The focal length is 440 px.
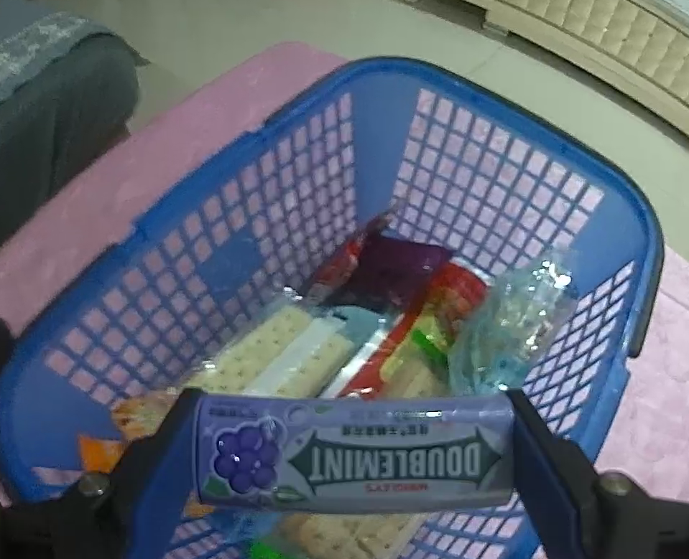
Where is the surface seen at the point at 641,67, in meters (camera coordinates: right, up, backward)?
(0.904, 0.649, -1.002)

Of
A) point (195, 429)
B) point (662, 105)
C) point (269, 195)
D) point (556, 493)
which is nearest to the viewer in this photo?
point (556, 493)

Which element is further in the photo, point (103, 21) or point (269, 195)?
point (103, 21)

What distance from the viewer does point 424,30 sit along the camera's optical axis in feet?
3.997

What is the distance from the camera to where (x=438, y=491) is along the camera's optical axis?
0.295 feet

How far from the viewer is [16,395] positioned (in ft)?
0.376

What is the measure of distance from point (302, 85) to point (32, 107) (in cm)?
36.0

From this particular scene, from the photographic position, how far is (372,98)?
213mm

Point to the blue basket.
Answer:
(643, 250)

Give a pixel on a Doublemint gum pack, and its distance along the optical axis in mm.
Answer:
[355, 461], 92 mm

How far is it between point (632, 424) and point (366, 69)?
271 millimetres

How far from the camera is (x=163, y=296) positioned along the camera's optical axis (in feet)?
0.564

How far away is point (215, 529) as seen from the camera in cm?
18.9

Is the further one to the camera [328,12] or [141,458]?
[328,12]

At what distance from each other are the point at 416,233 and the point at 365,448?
202mm

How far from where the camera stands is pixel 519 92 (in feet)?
3.547

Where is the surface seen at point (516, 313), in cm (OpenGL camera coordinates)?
(7.0, -1.4, -16.9)

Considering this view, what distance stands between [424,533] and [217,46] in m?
1.343

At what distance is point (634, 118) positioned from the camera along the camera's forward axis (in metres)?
1.077
